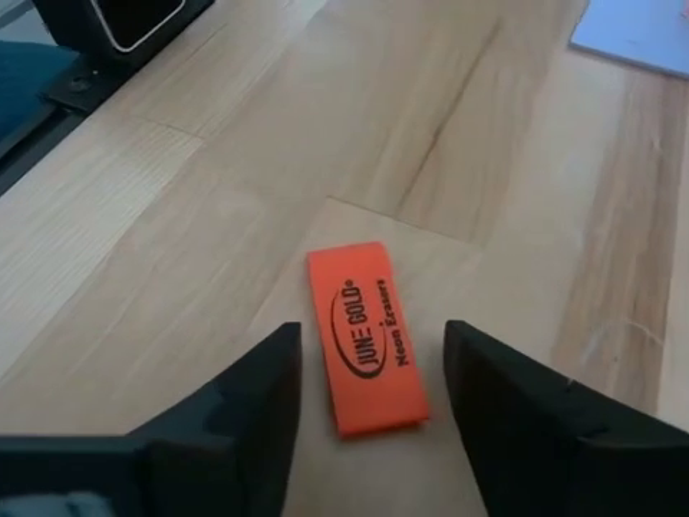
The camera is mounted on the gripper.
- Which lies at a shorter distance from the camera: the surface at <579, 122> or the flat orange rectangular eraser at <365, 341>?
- The nearer one is the flat orange rectangular eraser at <365, 341>.
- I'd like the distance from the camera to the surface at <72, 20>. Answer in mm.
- The depth is 146 millimeters.
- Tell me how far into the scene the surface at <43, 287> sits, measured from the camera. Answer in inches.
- About 4.7 inches from the camera.
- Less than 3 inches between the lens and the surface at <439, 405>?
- Nope.
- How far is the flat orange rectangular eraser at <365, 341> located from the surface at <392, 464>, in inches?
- Around 1.1 inches, point to point.
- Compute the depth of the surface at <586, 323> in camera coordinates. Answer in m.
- 0.116 meters from the camera.
